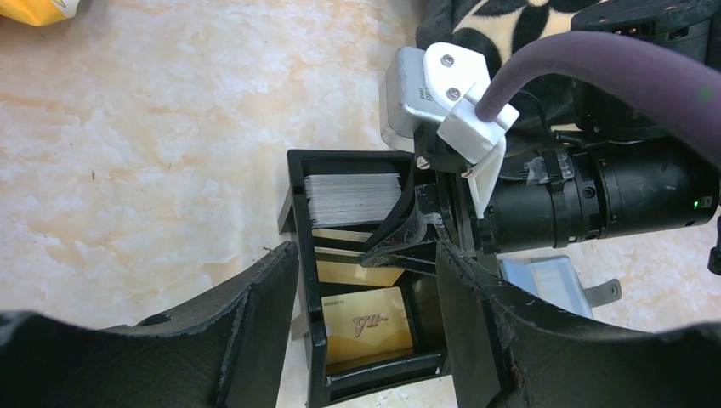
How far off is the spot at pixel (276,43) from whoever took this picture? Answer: about 0.419 m
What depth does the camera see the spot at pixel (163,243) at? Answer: about 0.290 m
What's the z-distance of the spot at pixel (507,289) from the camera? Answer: about 0.096 m
